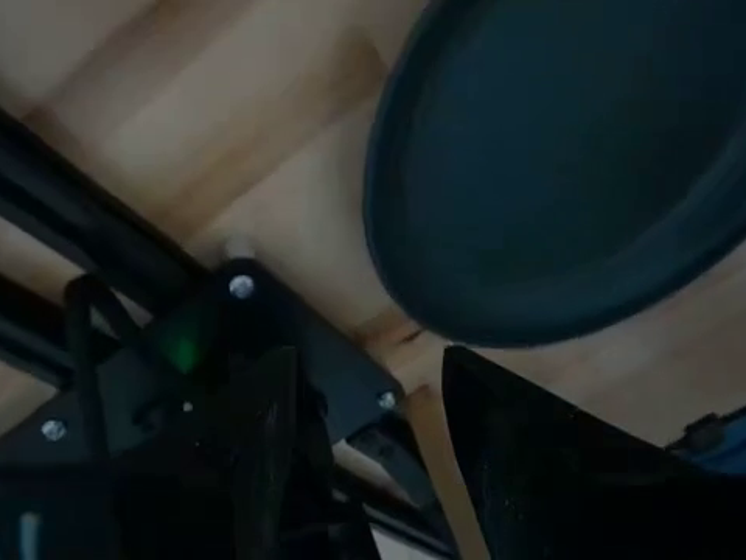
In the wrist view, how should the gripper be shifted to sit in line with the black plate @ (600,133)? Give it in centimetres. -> Slide 9.7 cm to the right and 4.4 cm up.
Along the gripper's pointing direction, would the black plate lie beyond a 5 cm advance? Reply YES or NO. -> YES.
